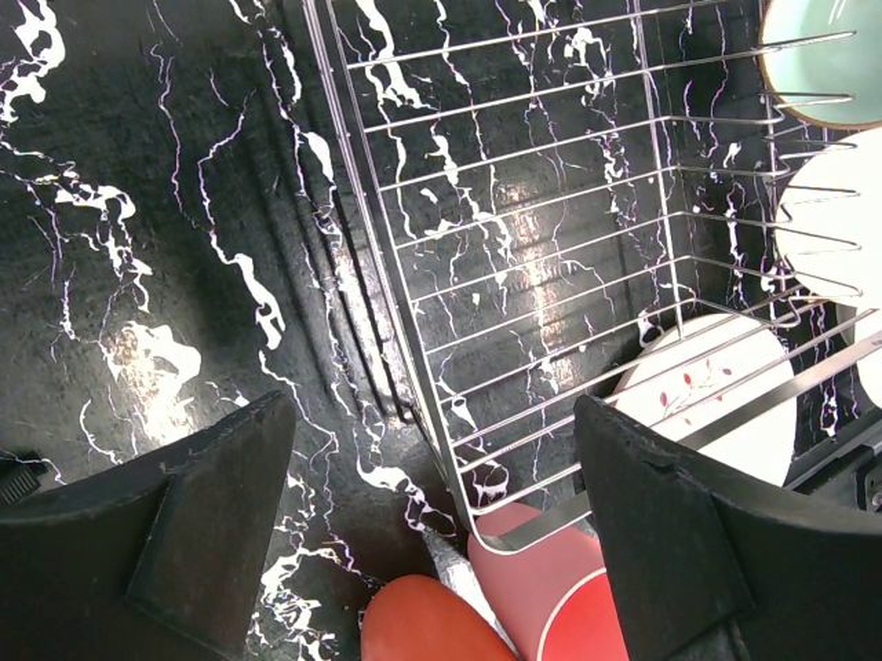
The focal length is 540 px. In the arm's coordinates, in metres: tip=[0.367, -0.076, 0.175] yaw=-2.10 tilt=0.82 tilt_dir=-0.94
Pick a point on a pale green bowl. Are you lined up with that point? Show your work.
Pale green bowl: at (841, 65)
Where the gripper would land if lowered vertically: (321, 334)
Error right in the picture: about 0.324 m
Error up in the picture: about 0.172 m
Picture right, in the arm's axes = (cos(yaw), sin(yaw)) = (cos(-2.10), sin(-2.10)) = (-0.505, -0.863)
Picture up, in the arm's axes = (-sin(yaw), cos(yaw)) = (0.863, -0.505)
Move = error right * picture right + error up * picture up = 0.324 * (-0.505, -0.863) + 0.172 * (0.863, -0.505) = (-0.015, -0.366) m
Goal = tip + move = (0.367, -0.076) + (-0.015, -0.366) = (0.352, -0.442) m
Length of the move = sqrt((-0.015)^2 + (-0.366)^2) = 0.366 m
Lined up (within 0.02 m)? 0.366 >= 0.02, so no
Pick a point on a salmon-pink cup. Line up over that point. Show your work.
Salmon-pink cup: at (549, 595)
Where the gripper would land if lowered vertically: (321, 334)
Error right in the picture: about 0.093 m
Error up in the picture: about -0.123 m
Picture right, in the arm's axes = (cos(yaw), sin(yaw)) = (cos(-2.10), sin(-2.10)) = (-0.505, -0.863)
Picture up, in the arm's axes = (-sin(yaw), cos(yaw)) = (0.863, -0.505)
Move = error right * picture right + error up * picture up = 0.093 * (-0.505, -0.863) + (-0.123) * (0.863, -0.505) = (-0.153, -0.018) m
Goal = tip + move = (0.367, -0.076) + (-0.153, -0.018) = (0.214, -0.094) m
Length of the move = sqrt((-0.153)^2 + (-0.018)^2) = 0.154 m
Lined up before moving (within 0.02 m)? 0.154 >= 0.02, so no
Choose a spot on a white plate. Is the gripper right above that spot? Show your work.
White plate: at (844, 216)
Where the gripper would land if lowered vertically: (321, 334)
Error right in the picture: about 0.340 m
Error up in the picture: about 0.076 m
Picture right, in the arm's axes = (cos(yaw), sin(yaw)) = (cos(-2.10), sin(-2.10)) = (-0.505, -0.863)
Picture up, in the arm's axes = (-sin(yaw), cos(yaw)) = (0.863, -0.505)
Move = error right * picture right + error up * picture up = 0.340 * (-0.505, -0.863) + 0.076 * (0.863, -0.505) = (-0.106, -0.332) m
Goal = tip + move = (0.367, -0.076) + (-0.106, -0.332) = (0.261, -0.408) m
Length of the move = sqrt((-0.106)^2 + (-0.332)^2) = 0.349 m
Lined up (within 0.02 m)? 0.349 >= 0.02, so no
